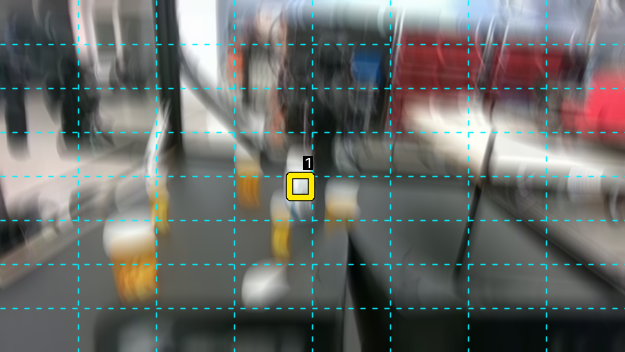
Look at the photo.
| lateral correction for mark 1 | left 3.4 cm |
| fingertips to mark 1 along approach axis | 38.0 cm |
